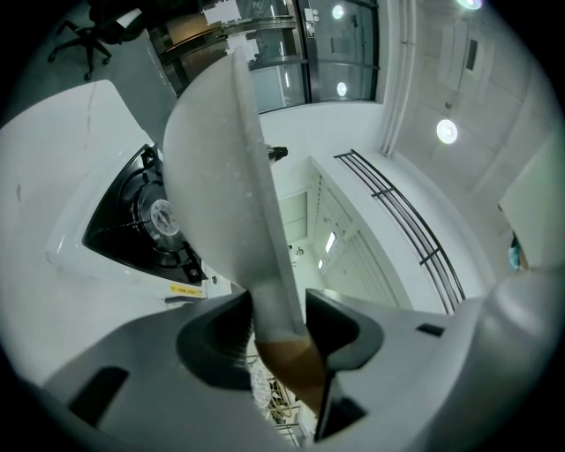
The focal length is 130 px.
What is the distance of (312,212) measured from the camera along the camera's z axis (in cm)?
472.6

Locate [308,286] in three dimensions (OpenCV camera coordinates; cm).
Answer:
(131.0, 285.0, 572.2)

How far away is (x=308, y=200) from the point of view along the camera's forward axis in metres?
4.224

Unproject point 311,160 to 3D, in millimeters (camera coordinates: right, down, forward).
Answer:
(767, -1588, 3047)

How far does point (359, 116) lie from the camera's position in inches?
91.88

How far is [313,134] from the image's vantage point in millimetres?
2549

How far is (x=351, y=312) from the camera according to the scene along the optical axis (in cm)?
9.9

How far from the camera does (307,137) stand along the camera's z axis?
257.6 cm

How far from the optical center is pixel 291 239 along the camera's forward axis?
245.70 inches

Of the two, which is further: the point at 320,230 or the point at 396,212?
the point at 320,230

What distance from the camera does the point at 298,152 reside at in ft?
9.258

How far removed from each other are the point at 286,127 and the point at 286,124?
5.4 centimetres

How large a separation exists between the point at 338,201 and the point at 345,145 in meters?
1.526

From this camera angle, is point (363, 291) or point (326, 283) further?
point (326, 283)

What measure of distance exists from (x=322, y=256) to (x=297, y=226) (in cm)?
161.7

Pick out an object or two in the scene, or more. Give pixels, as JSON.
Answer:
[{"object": "pan", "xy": [221, 167]}]

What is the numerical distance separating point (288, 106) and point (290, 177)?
64.58 inches
